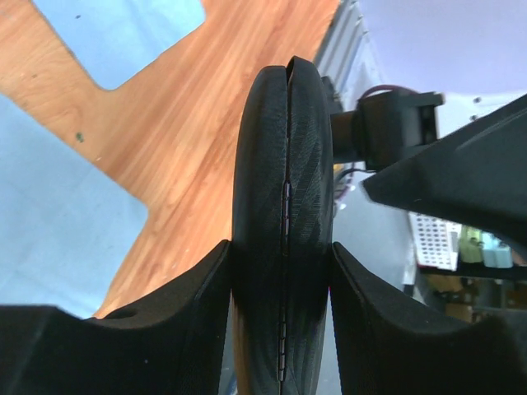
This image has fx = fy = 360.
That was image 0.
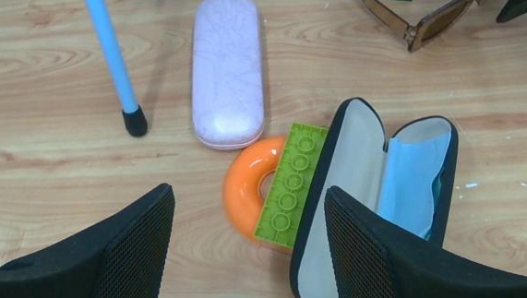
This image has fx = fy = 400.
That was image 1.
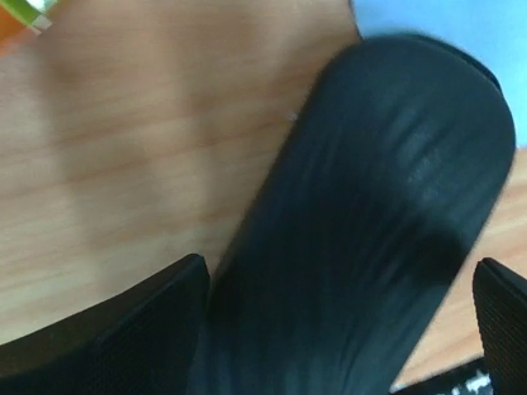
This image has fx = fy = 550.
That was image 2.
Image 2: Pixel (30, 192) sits 15.8 centimeters from the camera.
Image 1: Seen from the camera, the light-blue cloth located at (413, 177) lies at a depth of 29.5 centimeters.
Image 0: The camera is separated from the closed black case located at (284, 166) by 11.8 centimeters.
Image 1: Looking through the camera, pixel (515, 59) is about 36.0 centimeters away.
